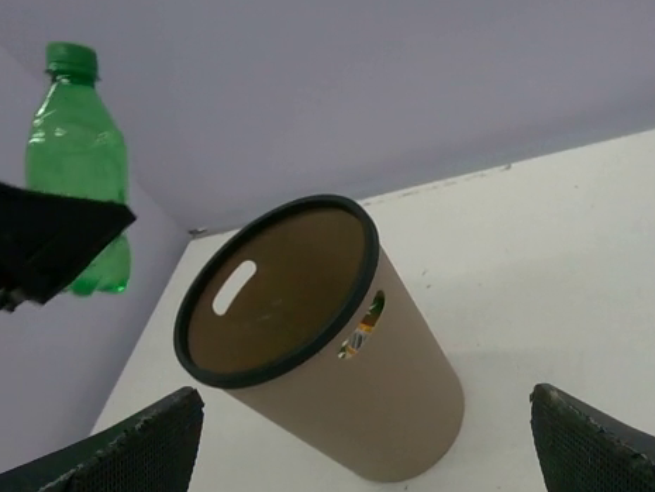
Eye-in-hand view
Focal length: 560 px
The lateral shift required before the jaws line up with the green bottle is 7 in to the left.
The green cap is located 13 in from the end effector's fingertips.
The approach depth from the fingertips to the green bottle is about 9 in.
